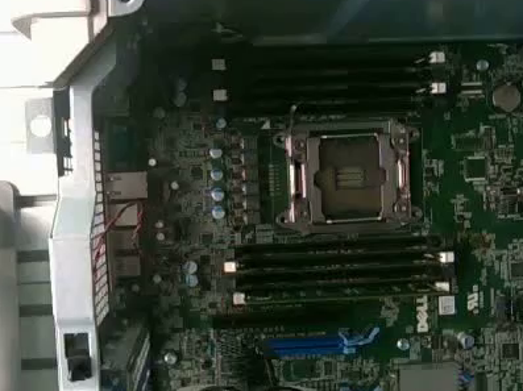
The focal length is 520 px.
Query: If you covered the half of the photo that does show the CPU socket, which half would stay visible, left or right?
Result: left
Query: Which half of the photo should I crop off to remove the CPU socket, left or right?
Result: right
